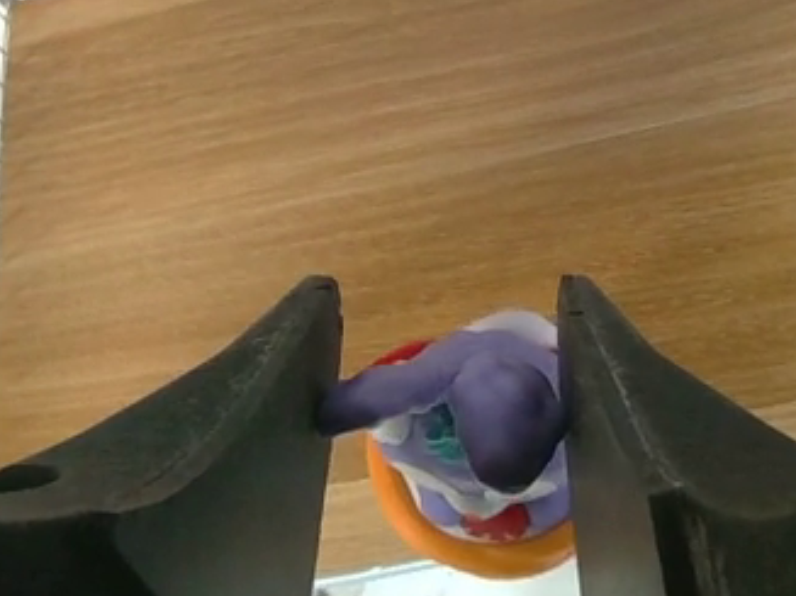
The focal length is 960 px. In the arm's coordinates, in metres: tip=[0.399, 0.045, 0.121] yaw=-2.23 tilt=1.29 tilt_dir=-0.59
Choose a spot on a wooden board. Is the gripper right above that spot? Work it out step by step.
Wooden board: at (709, 71)
Where the gripper would land: (547, 404)
Error right in the image ≈ 0.046 m
Error up in the image ≈ 0.086 m
Image right, in the arm's axes = (cos(yaw), sin(yaw)) = (cos(-2.23), sin(-2.23)) = (-0.612, -0.790)
Image up, in the arm's axes = (-sin(yaw), cos(yaw)) = (0.790, -0.612)
Move = error right × image right + error up × image up = 0.046 × (-0.612, -0.790) + 0.086 × (0.790, -0.612) = (0.040, -0.089) m
Goal = tip + move = (0.399, 0.045) + (0.040, -0.089) = (0.439, -0.044) m
Distance to move = √(0.040² + (-0.089)²) = 0.098 m
Lined up (within 0.02 m)? 0.098 ≥ 0.02, so no
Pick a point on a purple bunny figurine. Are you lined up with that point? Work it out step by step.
Purple bunny figurine: at (466, 414)
Where the gripper would land: (547, 404)
Error right in the image ≈ 0.005 m (measured in the arm's xy plane; from this camera angle, the point appears left of the landing spot)
Error up in the image ≈ -0.019 m
Image right, in the arm's axes = (cos(yaw), sin(yaw)) = (cos(-2.23), sin(-2.23)) = (-0.612, -0.790)
Image up, in the arm's axes = (-sin(yaw), cos(yaw)) = (0.790, -0.612)
Move = error right × image right + error up × image up = 0.005 × (-0.612, -0.790) + (-0.019) × (0.790, -0.612) = (-0.018, 0.008) m
Goal = tip + move = (0.399, 0.045) + (-0.018, 0.008) = (0.381, 0.053) m
Distance to move = √((-0.018)² + 0.008²) = 0.01970 m
Lined up (within 0.02 m)? 0.01970 < 0.02, so yes
